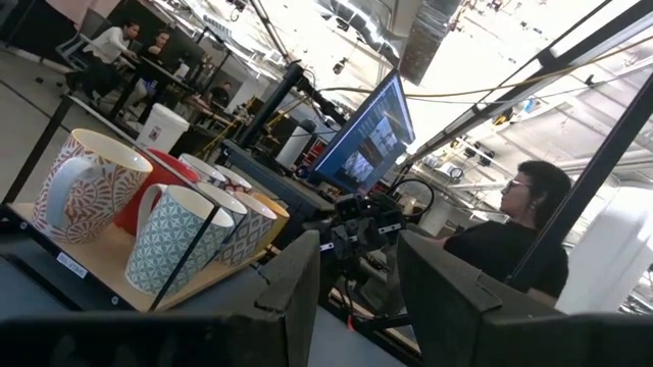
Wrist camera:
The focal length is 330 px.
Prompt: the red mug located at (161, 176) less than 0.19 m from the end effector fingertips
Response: No.

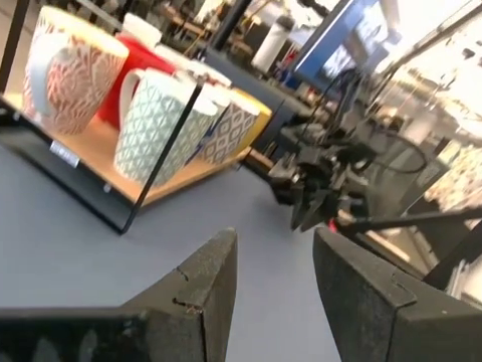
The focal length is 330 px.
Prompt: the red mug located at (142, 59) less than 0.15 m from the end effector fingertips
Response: No.

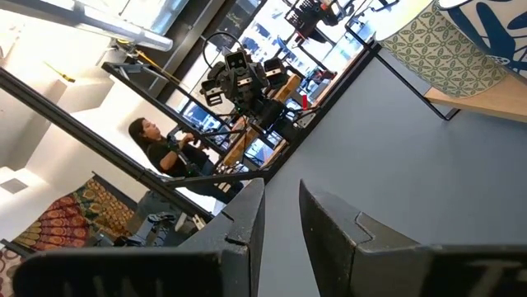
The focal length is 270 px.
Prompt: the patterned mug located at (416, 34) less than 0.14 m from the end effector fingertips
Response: No.

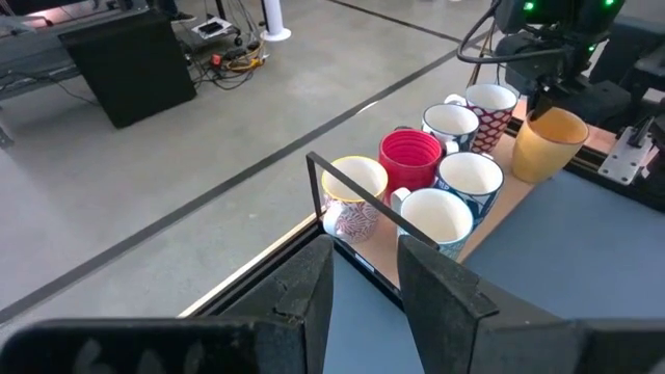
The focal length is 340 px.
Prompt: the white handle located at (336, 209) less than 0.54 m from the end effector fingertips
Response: Yes.

